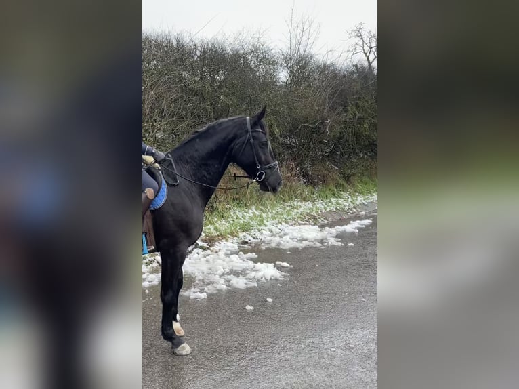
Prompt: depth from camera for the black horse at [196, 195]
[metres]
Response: 4.02

